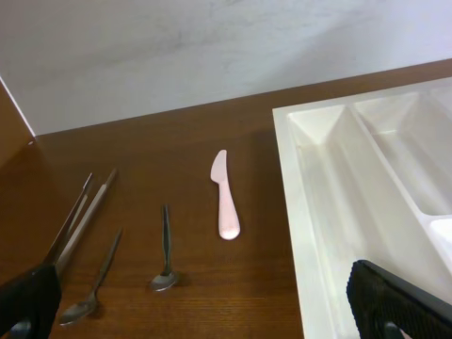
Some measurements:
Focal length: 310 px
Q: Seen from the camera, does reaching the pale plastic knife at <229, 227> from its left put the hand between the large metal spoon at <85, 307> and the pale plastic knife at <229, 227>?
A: yes
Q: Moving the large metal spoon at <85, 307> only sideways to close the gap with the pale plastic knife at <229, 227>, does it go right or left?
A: right
